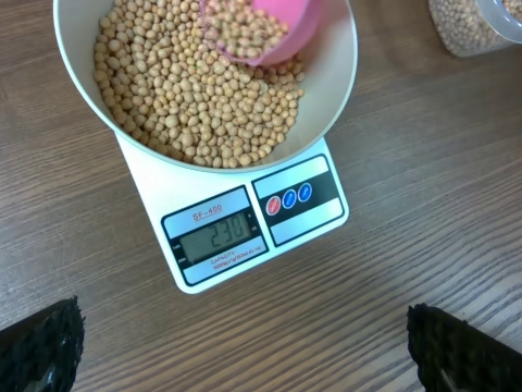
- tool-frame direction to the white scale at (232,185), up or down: Down
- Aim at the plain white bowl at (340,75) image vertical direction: Up
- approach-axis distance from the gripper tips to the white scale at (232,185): 172 mm
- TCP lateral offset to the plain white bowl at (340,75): 54 mm right
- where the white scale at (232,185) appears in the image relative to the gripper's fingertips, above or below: Above
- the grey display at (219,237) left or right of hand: Left
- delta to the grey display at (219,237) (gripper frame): 26 mm left, 72 mm down, 152 mm forward
